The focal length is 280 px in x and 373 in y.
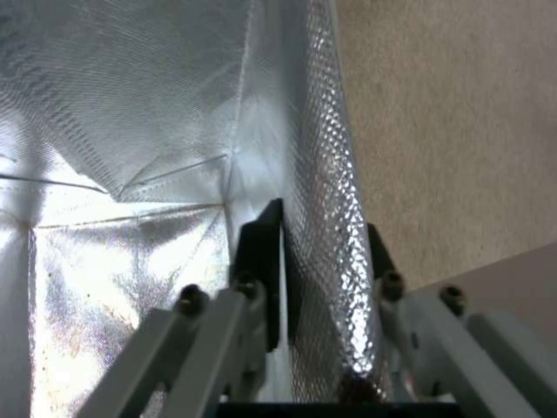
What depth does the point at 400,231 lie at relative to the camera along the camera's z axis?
37.5cm

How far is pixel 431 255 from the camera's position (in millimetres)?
384

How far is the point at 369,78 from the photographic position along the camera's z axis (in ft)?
1.423

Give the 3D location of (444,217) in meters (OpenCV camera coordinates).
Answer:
(0.235, 0.008, 0.399)

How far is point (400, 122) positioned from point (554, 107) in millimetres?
375

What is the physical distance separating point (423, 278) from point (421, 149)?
14.6cm

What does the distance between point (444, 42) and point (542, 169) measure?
0.238 metres

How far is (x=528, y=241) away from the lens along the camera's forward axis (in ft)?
1.452

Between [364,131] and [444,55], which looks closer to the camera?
[364,131]

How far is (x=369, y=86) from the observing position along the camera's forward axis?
16.89 inches

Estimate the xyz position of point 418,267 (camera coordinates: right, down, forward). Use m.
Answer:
(0.187, 0.059, 0.377)

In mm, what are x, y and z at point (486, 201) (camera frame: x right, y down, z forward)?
(320, -10, 430)

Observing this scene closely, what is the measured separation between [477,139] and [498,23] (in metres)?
0.252

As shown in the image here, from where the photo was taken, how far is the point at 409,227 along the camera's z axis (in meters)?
0.380

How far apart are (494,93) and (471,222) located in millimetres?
223

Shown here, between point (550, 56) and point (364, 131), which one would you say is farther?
point (550, 56)

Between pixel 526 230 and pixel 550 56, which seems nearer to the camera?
pixel 526 230

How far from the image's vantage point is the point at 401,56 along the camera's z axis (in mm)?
465

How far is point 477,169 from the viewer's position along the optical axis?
441 millimetres

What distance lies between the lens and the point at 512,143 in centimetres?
48.0

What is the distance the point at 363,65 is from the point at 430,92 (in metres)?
0.123
